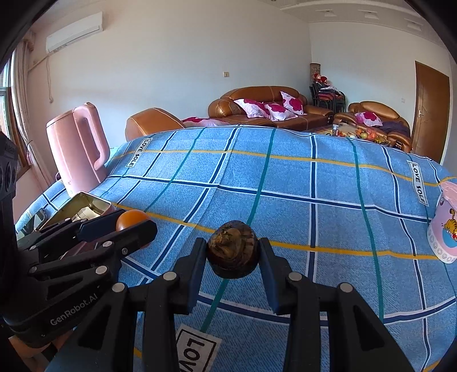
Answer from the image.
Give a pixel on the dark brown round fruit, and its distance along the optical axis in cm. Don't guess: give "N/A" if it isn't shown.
<233, 253>, 10.3 centimeters
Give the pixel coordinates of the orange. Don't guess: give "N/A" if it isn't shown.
<129, 219>
